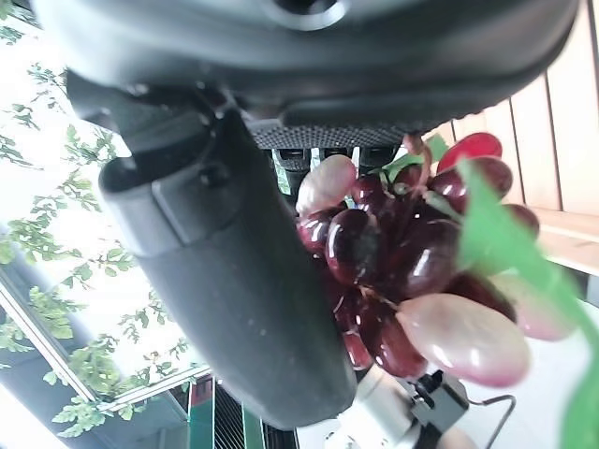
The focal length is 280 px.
[INFO] the spot at (67, 380)/the spot at (532, 60) closer to camera: The spot at (532, 60)
[INFO] straight-line distance the spot at (347, 377) to the spot at (532, 60): 89 millimeters
[INFO] spatial distance the spot at (545, 81) to the spot at (67, 380): 1458 millimeters
[INFO] range to the spot at (347, 377): 89 millimeters
[INFO] lens-to-spot at (447, 266) distance: 94 millimeters
[INFO] camera depth of the spot at (252, 76): 48 millimeters
[INFO] the spot at (545, 81) depth estimate: 370 millimeters
[INFO] camera range to the spot at (463, 229): 100 millimeters
